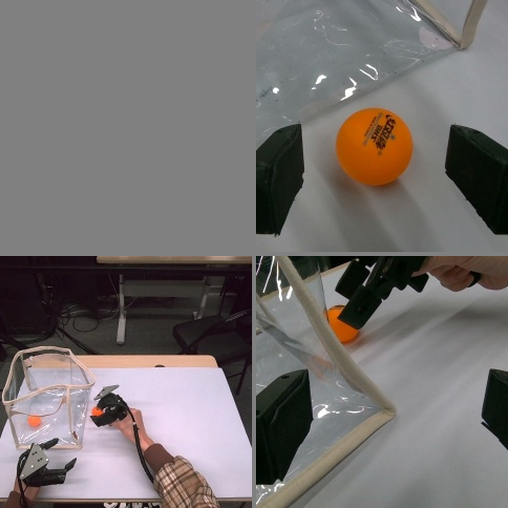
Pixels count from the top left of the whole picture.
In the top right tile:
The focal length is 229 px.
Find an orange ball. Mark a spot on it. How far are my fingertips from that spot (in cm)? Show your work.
Where the fingertips would meet: at (374, 139), depth ≈ 11.2 cm
Orange ball: at (375, 146), depth ≈ 10.1 cm
Ahead = object depth - fingertip depth = 10.1 - 11.2 = -1.1 cm
Right of the fingertips ≈ -0.1 cm
Down from the fingertips ≈ 0.3 cm
Distance = √(ahead² + right² + down²) = √((-1.1)² + (-0.1)² + 0.3²) = 1.1 cm
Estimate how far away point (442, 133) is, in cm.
14.9
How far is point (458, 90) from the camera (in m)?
0.166
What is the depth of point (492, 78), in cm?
17.4
